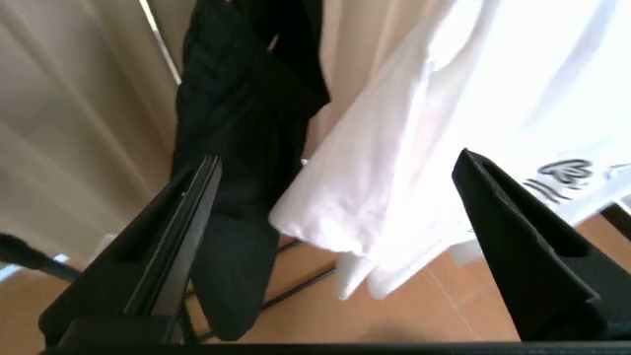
The camera is separated from point [44, 45] by 53.8cm.
The depth of point [33, 23] is 50.2cm.
Of point [72, 207] and point [20, 325], nearest the camera position is point [72, 207].
By my estimate, point [331, 47] is 88.8cm from the camera.
The distance from the camera to point [108, 217] is 102.9cm.
